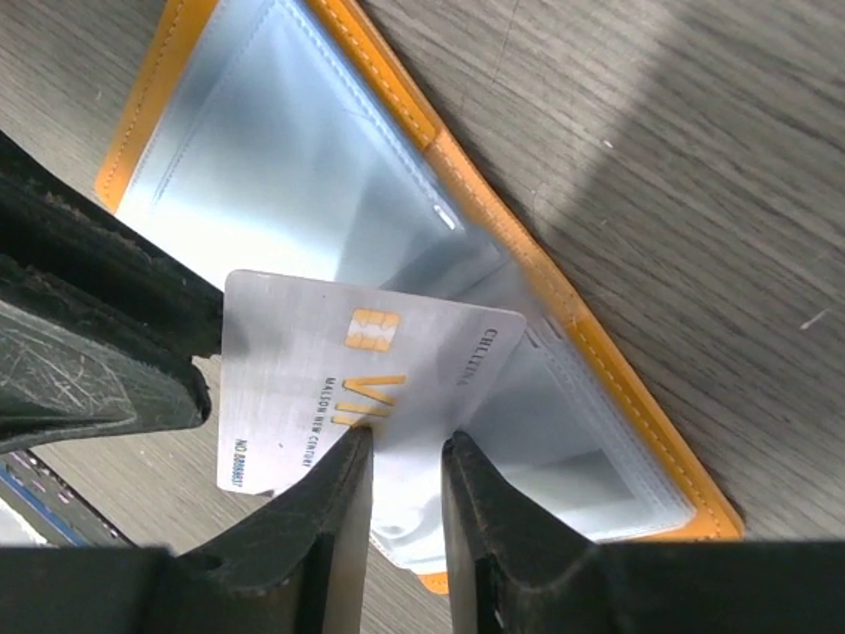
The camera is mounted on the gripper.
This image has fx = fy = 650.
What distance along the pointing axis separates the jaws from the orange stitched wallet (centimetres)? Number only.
5.9

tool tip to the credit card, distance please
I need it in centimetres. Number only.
3.5

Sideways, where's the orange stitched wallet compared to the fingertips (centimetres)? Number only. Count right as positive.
-4.7

